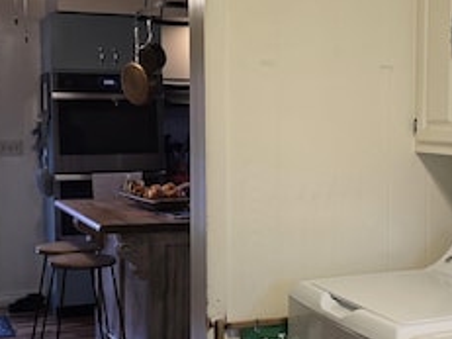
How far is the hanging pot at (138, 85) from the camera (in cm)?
519.7
